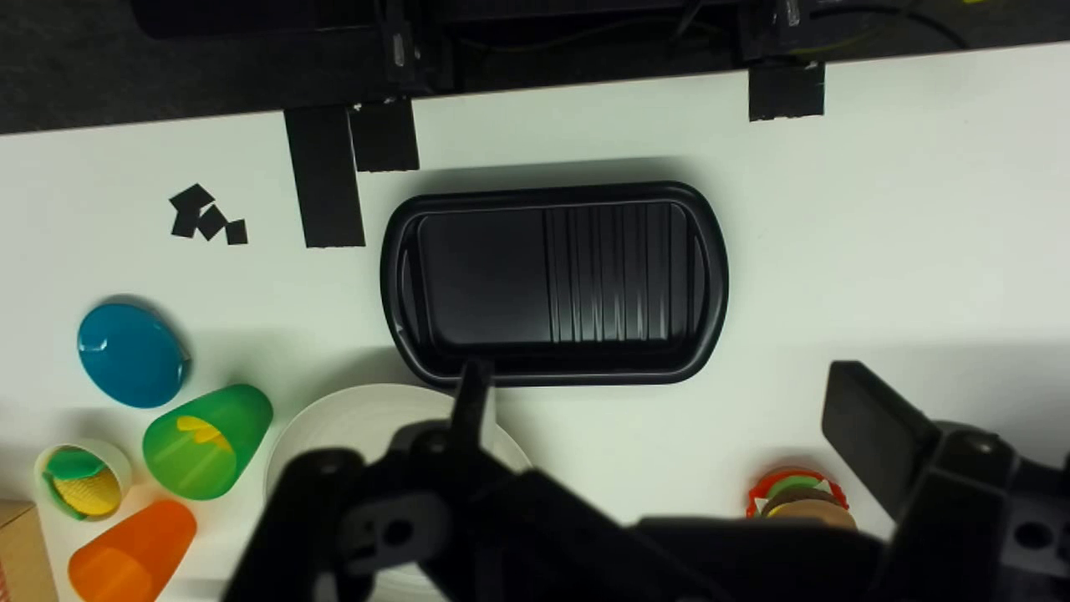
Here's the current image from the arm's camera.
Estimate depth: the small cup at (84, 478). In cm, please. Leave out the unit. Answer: 52.7
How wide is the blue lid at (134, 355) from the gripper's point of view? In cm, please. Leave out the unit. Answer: 9.9
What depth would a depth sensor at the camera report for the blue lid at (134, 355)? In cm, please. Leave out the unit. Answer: 53.4
